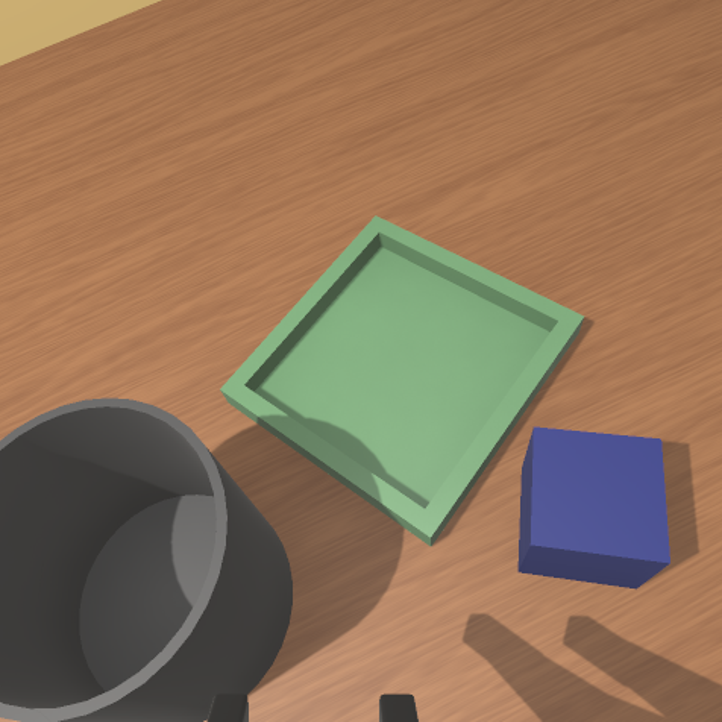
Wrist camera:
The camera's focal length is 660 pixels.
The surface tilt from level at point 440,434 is 0 deg.
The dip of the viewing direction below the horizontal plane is 60 deg.
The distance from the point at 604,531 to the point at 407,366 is 0.111 m.
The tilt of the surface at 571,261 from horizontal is 0 deg.
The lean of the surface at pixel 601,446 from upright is 90 deg.
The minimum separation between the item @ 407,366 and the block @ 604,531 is 0.011 m.
